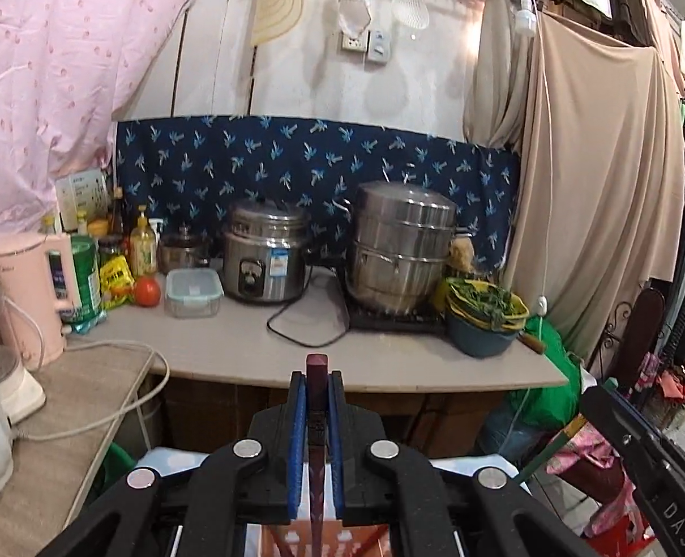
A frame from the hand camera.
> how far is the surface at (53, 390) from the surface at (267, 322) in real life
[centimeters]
That's roughly 55.0 centimeters.
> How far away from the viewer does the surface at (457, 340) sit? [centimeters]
89.4 centimeters, roughly.
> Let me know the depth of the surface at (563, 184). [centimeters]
Estimated at 103.2 centimeters.
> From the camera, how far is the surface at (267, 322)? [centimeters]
That's 87.7 centimeters.
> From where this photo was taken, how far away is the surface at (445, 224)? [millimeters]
849 millimeters or so.
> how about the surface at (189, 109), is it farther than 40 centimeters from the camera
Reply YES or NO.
YES
